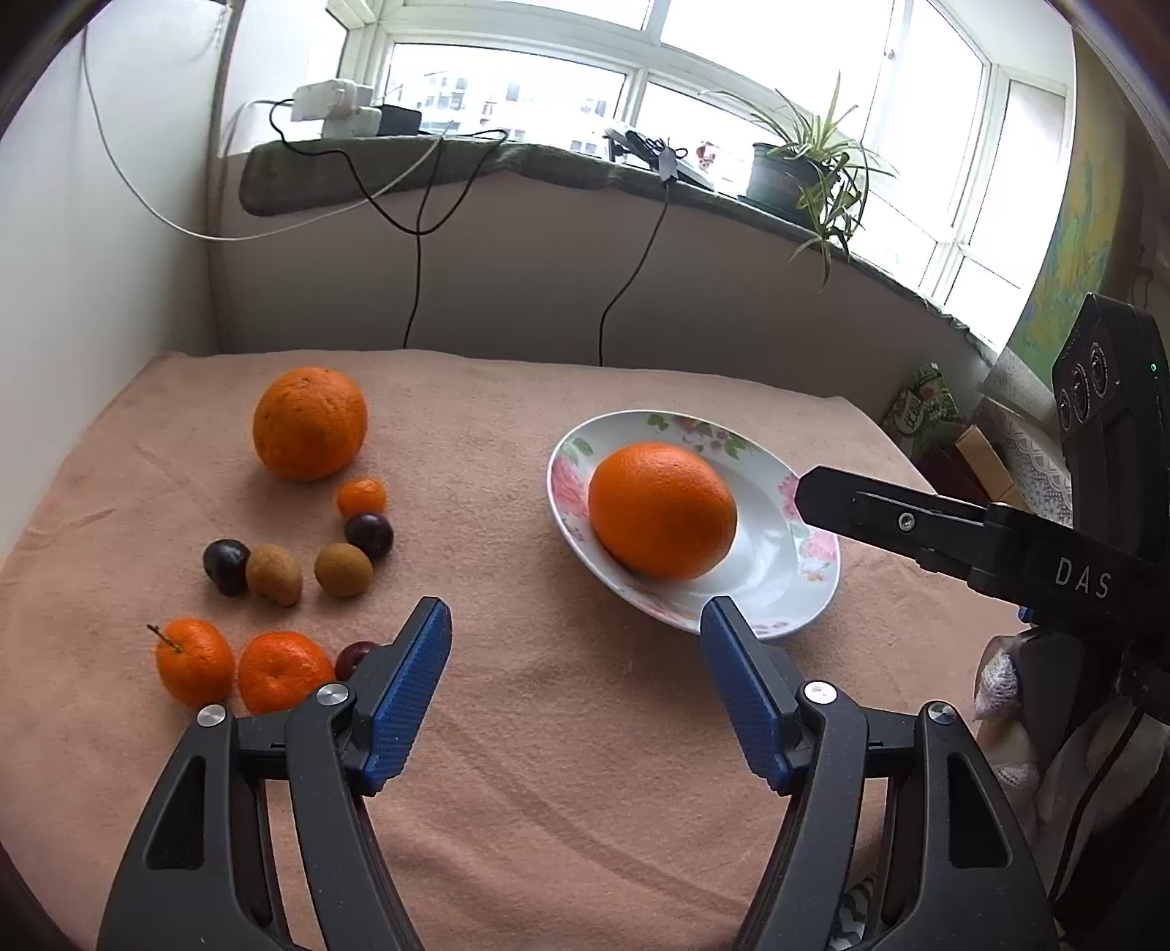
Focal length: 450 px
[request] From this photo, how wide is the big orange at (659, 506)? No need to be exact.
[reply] Approximately 7 centimeters.
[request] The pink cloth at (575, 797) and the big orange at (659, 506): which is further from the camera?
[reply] Looks like the big orange.
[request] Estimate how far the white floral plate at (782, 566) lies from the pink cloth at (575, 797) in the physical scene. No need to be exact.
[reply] The distance is about 17 centimeters.
